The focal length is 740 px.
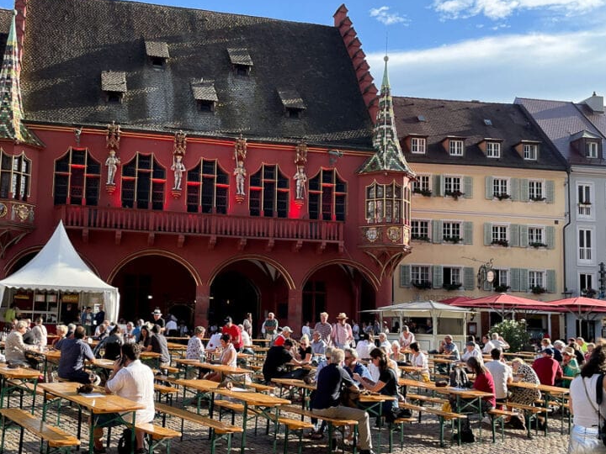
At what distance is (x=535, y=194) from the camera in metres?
38.8

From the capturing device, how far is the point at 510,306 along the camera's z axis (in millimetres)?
29014

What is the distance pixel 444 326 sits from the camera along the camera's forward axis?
34.2 metres

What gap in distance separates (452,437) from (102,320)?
15.1 m

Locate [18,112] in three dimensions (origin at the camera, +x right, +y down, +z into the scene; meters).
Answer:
(-10.78, -4.37, 27.55)

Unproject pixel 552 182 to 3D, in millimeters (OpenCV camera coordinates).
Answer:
(12743, -2280, 39139)

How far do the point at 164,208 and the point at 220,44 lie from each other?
9521 millimetres

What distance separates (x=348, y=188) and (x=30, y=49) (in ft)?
48.0

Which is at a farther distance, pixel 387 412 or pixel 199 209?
pixel 199 209

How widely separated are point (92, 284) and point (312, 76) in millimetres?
17689

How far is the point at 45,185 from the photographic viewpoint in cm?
2804

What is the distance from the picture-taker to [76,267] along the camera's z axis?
22002 mm

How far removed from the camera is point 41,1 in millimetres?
33100

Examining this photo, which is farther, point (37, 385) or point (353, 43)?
point (353, 43)

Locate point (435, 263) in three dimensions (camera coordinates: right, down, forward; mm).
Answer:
(6415, 1795, 36496)

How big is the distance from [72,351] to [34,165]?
18.2m

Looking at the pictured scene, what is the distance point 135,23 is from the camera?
34.2 meters

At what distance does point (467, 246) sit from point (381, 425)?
24.9 metres

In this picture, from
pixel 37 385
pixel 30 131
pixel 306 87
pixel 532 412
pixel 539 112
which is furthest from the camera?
pixel 539 112

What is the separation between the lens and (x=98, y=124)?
28.9m

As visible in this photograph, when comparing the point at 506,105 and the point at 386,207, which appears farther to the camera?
the point at 506,105

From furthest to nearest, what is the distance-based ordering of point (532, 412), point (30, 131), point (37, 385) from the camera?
point (30, 131)
point (532, 412)
point (37, 385)

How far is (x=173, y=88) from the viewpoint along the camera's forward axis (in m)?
31.6
